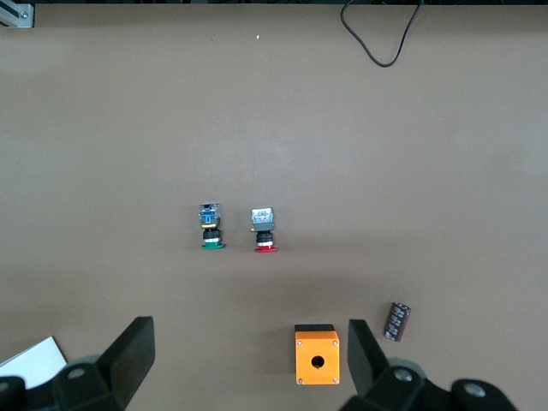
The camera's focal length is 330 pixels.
Operator: Locate the orange box and estimate the distance from the camera (cm). Format: JSON
Robot: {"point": [317, 355], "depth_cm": 54.9}
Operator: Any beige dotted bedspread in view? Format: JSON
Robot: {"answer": false}
Operator: At which pixel can you see a black cylinder, and how far away, in cm? Format: JSON
Robot: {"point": [396, 320], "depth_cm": 58.1}
